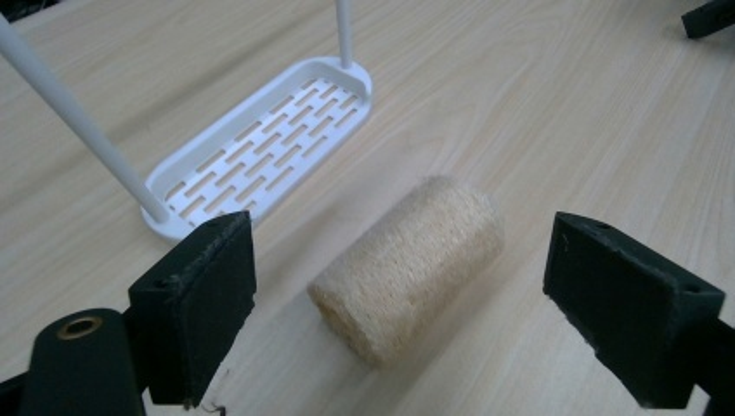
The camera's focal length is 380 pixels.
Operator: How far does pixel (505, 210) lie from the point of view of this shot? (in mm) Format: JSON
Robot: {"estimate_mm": 218}
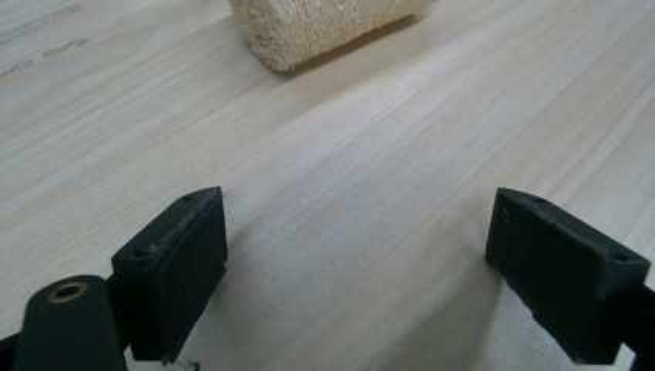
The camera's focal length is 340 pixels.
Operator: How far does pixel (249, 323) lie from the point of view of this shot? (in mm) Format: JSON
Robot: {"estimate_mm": 94}
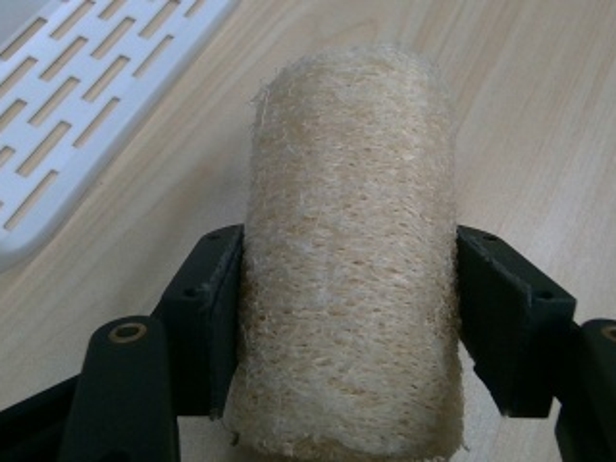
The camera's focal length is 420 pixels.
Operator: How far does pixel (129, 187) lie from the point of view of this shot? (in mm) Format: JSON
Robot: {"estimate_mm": 131}
